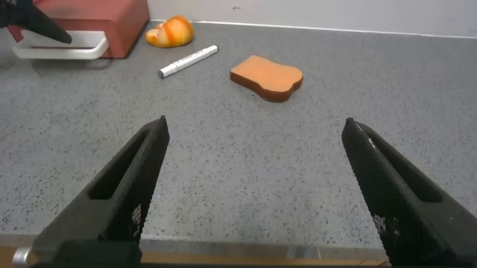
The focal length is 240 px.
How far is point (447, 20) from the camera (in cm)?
59.6
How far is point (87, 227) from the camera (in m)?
0.06
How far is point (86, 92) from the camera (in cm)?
40.8
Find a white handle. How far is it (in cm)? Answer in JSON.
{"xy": [88, 39], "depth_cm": 44.5}
